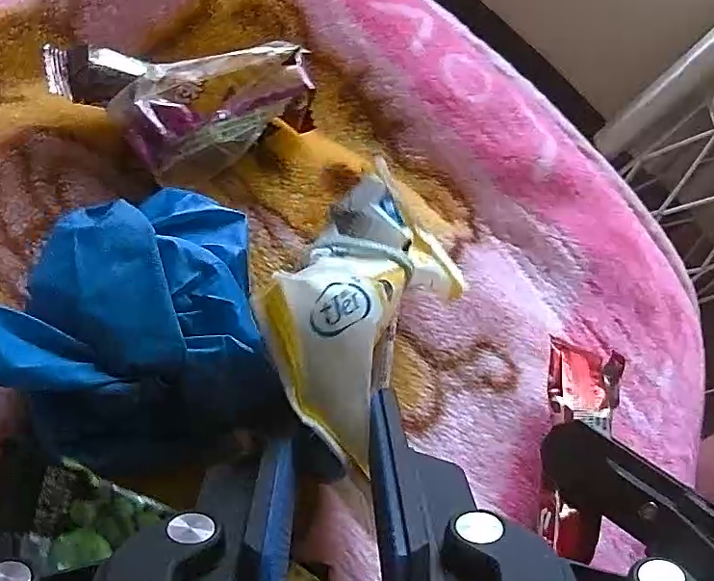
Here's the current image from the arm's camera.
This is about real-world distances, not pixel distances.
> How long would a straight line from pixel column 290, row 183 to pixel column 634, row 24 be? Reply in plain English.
The 3D distance between pixel column 290, row 183 and pixel column 634, row 24 comes to 1.362 metres.
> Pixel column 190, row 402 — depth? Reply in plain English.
The distance between the lens and pixel column 190, row 402 is 0.111 metres.
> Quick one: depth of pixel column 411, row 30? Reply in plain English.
As far as I can tell, pixel column 411, row 30 is 0.271 metres from the camera.
